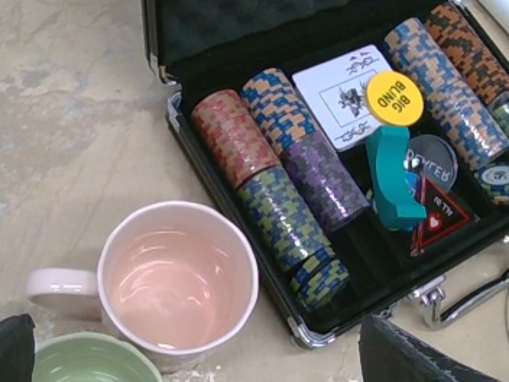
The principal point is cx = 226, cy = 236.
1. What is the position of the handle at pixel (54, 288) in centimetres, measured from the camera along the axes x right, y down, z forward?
-9.1, 2.8, 29.7
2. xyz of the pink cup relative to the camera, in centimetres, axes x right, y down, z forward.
-3.5, 3.4, 38.7
